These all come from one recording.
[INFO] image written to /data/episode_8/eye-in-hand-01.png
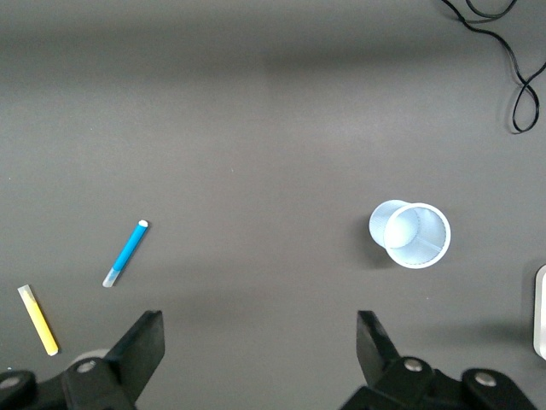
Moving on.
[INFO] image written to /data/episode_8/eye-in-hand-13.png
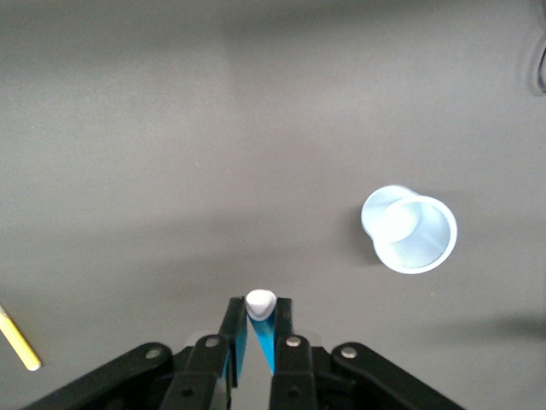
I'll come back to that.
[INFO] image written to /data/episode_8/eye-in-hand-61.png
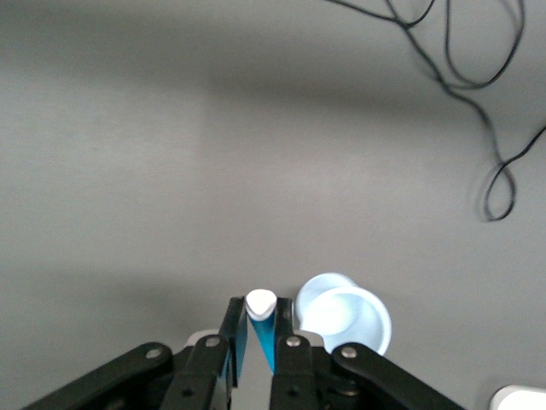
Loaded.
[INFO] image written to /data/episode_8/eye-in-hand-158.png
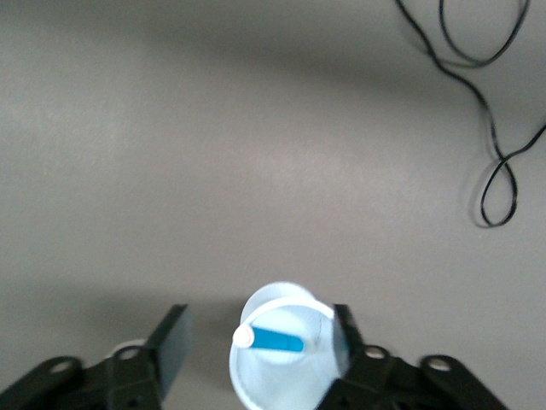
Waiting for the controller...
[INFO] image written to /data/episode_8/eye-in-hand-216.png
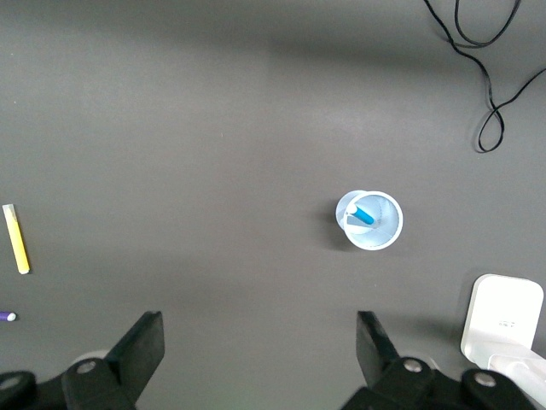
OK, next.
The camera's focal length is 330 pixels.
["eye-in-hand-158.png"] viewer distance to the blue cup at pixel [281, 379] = 28.4 cm
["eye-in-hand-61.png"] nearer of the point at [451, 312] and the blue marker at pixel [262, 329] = the blue marker at pixel [262, 329]
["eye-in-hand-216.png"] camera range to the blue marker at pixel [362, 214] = 52.1 cm
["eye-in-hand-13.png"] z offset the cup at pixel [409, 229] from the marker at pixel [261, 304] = 30.2 cm
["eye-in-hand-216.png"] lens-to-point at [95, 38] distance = 56.8 cm
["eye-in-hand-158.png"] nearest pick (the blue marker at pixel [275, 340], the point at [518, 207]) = the blue marker at pixel [275, 340]
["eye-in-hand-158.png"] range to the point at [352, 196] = 34.3 cm
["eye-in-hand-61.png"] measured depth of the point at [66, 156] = 42.4 cm
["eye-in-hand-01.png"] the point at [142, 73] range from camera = 52.1 cm
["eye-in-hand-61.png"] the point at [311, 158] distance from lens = 42.9 cm
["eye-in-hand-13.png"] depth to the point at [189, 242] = 48.7 cm
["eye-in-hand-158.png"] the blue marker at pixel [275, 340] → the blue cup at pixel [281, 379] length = 5.7 cm
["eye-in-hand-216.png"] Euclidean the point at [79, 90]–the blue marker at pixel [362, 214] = 53.3 cm
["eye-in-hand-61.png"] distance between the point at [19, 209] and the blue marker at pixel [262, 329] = 42.5 cm
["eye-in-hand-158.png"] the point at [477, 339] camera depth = 34.2 cm
